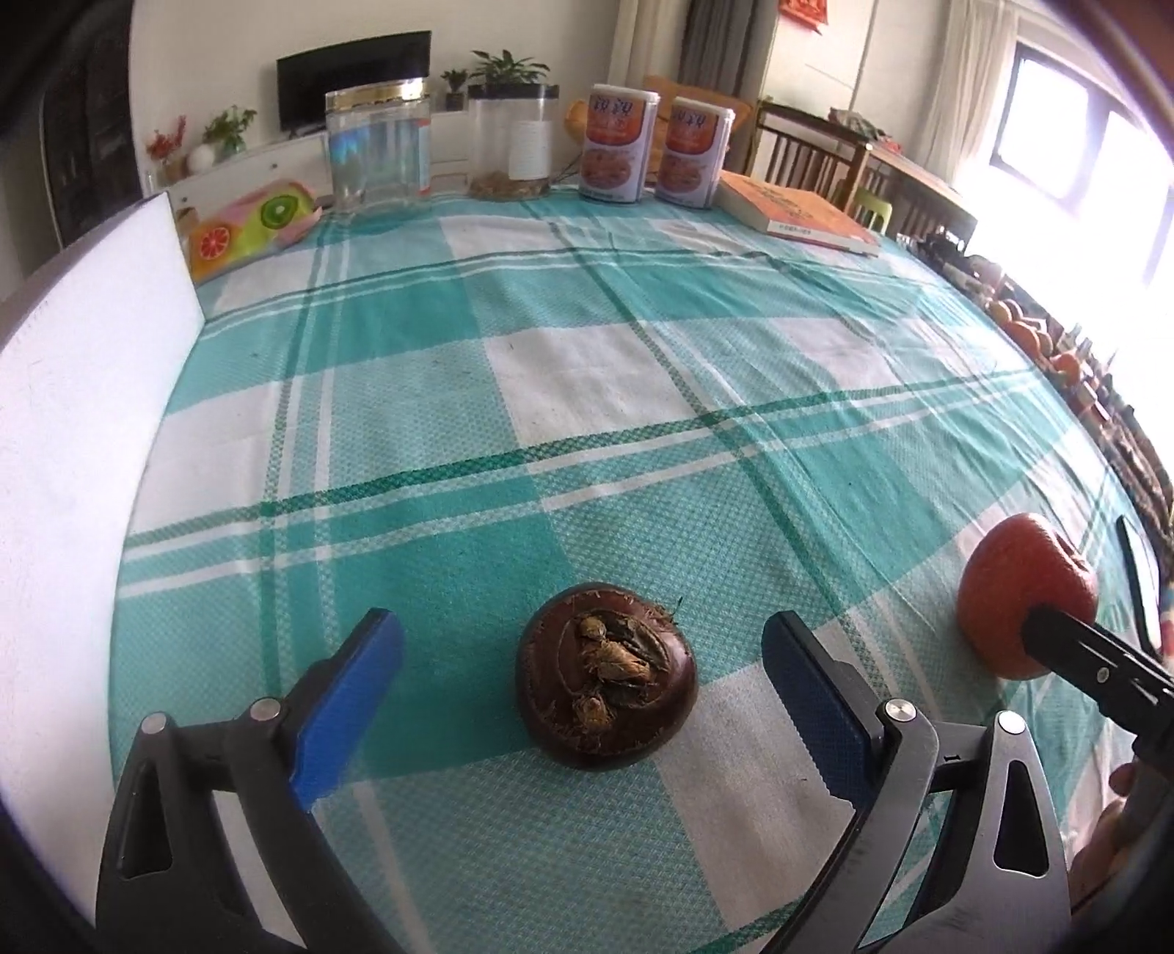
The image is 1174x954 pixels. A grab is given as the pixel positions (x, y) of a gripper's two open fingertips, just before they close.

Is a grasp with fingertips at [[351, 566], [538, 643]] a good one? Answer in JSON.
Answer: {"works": false, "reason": "finger_hits_object"}

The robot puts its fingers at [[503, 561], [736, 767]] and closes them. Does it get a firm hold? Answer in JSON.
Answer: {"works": true}

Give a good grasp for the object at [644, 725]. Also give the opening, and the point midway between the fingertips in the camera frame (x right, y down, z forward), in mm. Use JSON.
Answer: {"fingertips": [[495, 611], [707, 746]], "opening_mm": 68, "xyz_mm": [5, 51, 110]}

